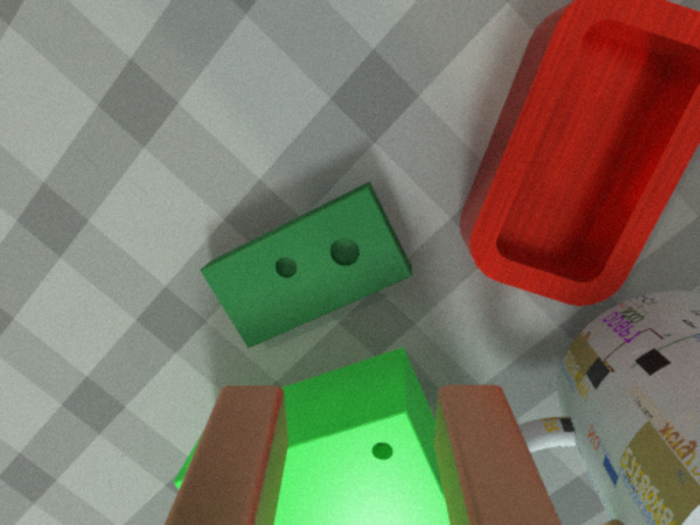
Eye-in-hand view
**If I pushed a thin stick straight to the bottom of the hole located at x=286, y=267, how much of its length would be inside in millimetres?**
4

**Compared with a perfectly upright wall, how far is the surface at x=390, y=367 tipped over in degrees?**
0

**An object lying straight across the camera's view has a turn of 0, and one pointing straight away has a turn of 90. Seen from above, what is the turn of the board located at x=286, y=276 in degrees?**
27

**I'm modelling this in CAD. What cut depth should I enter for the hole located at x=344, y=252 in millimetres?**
5

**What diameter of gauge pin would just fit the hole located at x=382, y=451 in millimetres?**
7

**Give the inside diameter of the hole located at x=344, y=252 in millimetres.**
10

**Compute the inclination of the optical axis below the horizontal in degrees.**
71

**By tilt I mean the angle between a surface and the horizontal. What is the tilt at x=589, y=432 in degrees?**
88

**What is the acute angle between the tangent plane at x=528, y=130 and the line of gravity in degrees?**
90

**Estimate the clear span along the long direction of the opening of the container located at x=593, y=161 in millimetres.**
69

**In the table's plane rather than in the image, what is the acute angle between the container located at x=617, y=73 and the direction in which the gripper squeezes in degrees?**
72

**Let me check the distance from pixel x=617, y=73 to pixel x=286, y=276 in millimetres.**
125

